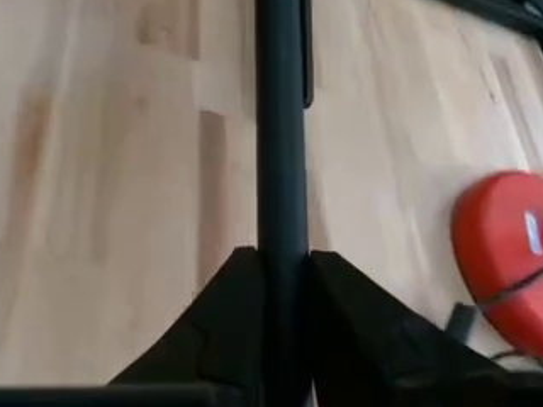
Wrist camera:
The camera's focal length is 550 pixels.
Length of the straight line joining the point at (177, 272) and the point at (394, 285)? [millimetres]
146 millimeters
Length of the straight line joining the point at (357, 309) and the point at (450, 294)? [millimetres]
323 millimeters
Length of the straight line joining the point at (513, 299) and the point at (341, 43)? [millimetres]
233 millimeters
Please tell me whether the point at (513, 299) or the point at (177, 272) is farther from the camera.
The point at (513, 299)
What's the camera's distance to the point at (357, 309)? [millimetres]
79 millimeters
